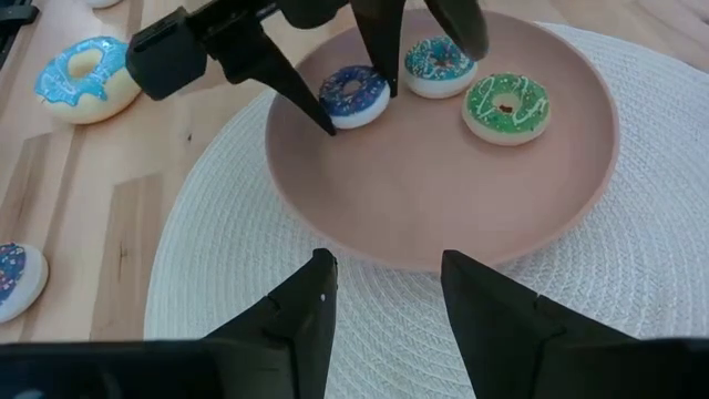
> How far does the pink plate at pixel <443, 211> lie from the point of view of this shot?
From the lens, the pink plate at pixel <443, 211> is about 198 mm away.
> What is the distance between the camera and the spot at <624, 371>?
In camera coordinates, the spot at <624, 371> has a depth of 43 mm.
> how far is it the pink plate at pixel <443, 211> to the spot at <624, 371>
The segment joining the pink plate at pixel <443, 211> and the spot at <624, 371> has a length of 157 mm.
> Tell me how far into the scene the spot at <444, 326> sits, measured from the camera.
The estimated depth of the spot at <444, 326> from the camera is 174 mm.
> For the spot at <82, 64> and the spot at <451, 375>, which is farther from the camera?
Between the spot at <82, 64> and the spot at <451, 375>, the one lying at greater depth is the spot at <82, 64>.
